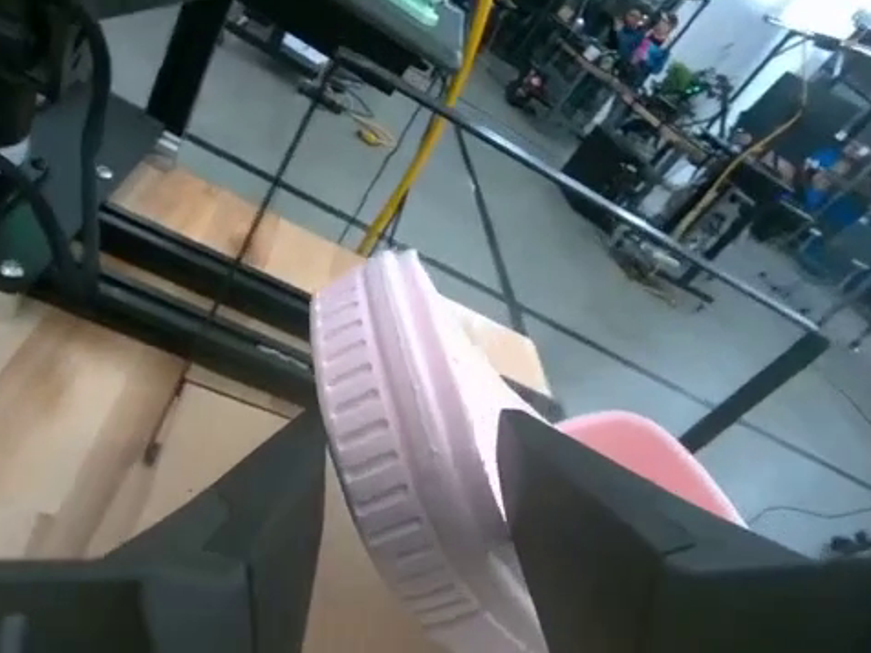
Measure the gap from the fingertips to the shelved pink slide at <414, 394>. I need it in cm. Approx. 1.1 centimetres.
